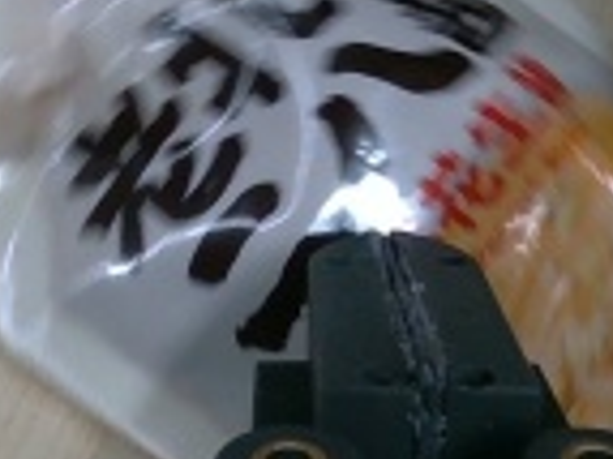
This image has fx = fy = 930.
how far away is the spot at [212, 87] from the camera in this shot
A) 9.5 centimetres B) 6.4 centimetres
A)

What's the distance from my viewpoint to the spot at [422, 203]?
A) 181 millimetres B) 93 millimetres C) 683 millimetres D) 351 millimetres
B)

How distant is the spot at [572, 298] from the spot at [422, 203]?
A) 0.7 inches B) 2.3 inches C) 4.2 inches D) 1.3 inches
A)

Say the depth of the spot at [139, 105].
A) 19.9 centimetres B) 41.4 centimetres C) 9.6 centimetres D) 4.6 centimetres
C)

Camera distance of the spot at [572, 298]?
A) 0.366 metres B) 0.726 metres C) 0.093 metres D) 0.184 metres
C)

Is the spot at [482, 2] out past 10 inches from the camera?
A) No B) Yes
A)

